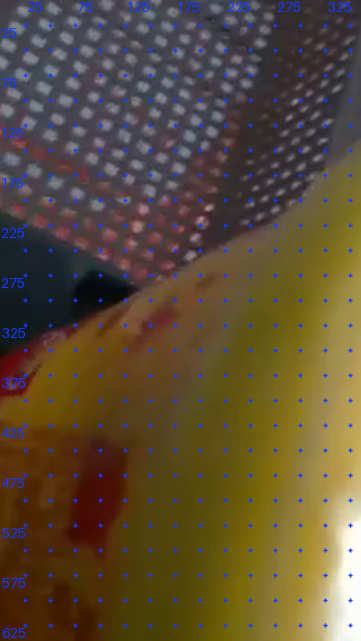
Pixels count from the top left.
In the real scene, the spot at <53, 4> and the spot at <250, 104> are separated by 107mm, point to point.
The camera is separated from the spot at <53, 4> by 307mm.
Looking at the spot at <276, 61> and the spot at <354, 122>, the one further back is the spot at <276, 61>.
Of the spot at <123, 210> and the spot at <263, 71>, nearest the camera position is the spot at <123, 210>.
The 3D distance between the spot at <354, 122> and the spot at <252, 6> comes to 119mm.
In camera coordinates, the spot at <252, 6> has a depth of 356mm.
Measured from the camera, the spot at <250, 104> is 335mm away.
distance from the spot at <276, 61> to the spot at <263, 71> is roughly 9mm
